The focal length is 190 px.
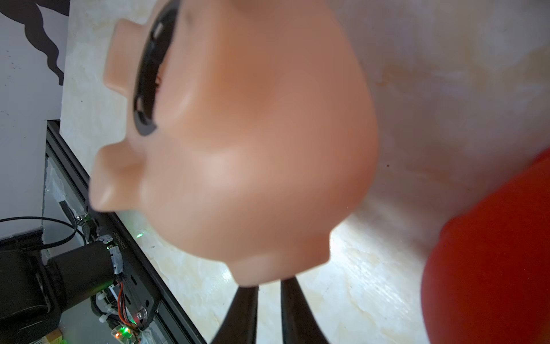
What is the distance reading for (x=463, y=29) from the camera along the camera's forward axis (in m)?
0.096

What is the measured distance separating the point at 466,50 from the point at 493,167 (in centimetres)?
5.6

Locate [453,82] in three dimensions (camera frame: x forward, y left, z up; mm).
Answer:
(99, -96, 40)

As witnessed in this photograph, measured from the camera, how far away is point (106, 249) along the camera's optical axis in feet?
0.873

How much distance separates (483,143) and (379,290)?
9.7 cm

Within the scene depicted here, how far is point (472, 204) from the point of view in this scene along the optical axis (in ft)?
0.330

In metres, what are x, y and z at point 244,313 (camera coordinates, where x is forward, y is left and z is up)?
(0.065, 0.008, -0.046)

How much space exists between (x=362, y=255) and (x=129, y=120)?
15.0 cm

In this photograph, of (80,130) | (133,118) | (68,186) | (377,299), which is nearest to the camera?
(133,118)

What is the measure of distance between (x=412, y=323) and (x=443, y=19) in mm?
163

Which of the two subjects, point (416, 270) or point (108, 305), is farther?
point (108, 305)

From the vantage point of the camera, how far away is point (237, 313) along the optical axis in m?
0.065

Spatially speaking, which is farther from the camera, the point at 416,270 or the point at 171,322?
the point at 171,322

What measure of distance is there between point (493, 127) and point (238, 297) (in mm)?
139

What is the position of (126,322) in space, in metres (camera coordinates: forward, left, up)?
(0.249, 0.183, -0.189)

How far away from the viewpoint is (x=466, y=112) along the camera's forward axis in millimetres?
98

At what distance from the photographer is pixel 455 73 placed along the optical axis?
0.099 metres

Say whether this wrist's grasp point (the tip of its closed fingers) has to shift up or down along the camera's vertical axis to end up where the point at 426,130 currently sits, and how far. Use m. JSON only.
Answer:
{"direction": "up", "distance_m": 0.069}

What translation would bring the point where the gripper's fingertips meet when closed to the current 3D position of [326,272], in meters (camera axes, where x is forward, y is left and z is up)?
(0.046, -0.043, -0.022)

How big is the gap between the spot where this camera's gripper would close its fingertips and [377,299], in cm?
8.4

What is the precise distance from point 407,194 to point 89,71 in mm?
417

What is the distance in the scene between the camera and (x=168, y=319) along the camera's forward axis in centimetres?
24.7

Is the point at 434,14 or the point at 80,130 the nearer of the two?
the point at 434,14

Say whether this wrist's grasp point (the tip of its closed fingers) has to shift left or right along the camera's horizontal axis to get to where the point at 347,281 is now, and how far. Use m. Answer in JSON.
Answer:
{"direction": "right", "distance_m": 0.055}

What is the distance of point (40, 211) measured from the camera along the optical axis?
0.453 m

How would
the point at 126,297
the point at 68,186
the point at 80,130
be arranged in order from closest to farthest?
the point at 126,297 < the point at 80,130 < the point at 68,186

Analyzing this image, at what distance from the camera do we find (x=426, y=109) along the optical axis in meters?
0.106
